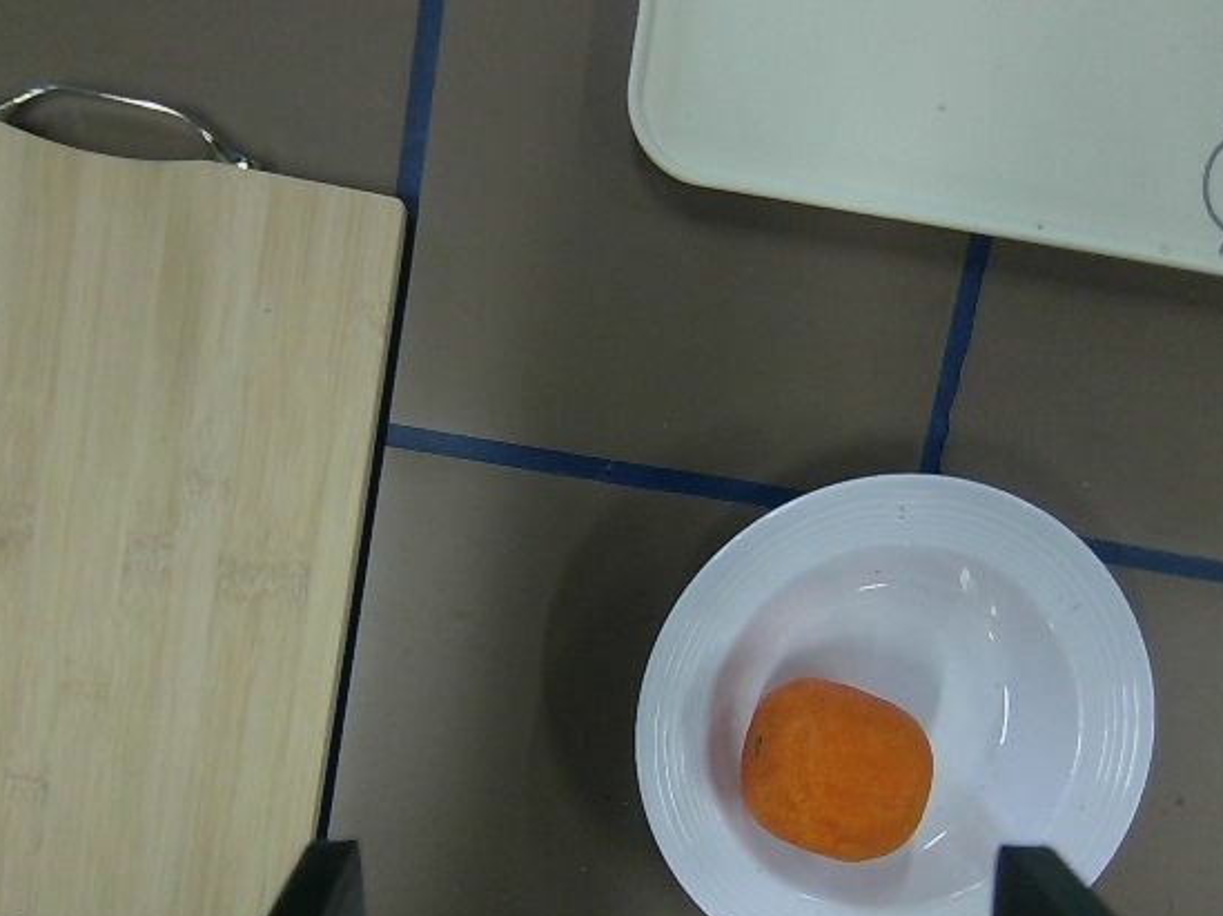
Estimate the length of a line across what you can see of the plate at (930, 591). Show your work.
True span ≈ 22.2 cm
Edges: (682, 886), (1100, 564)
Span in the image = √((1100 − 682)² + (886 − 564)²) = 528 px
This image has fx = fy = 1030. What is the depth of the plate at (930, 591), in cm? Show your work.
Depth = focal length × true span / span in the image = 1030 × 22.2 / 528 = 43.3 cm
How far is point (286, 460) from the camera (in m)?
0.429
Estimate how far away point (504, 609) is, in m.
0.452
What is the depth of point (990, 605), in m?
0.446
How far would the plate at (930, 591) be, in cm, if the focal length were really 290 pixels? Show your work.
Depth = focal length × true span / span in the image = 290 × 22.2 / 528 = 12.2 cm
